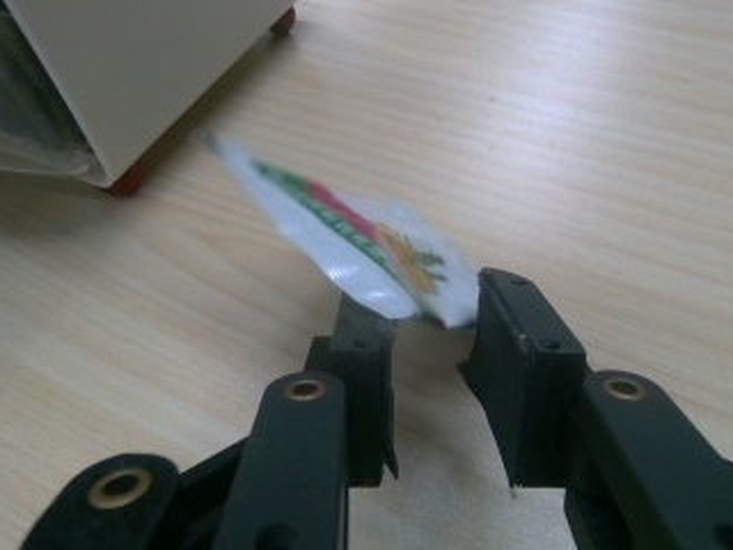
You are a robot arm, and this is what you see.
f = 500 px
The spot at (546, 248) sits 6.4in from the camera.
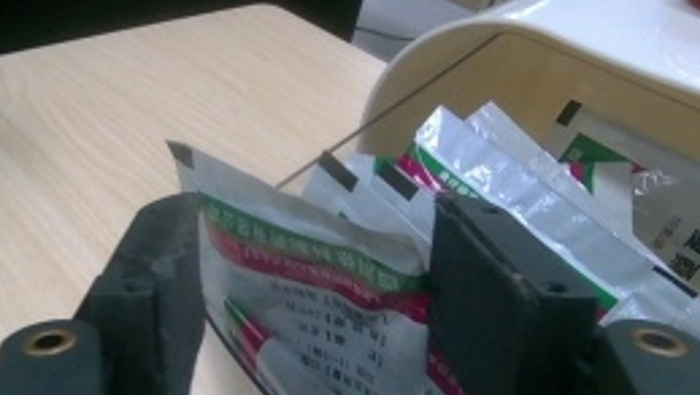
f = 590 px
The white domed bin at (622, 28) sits 6.2in from the camera.
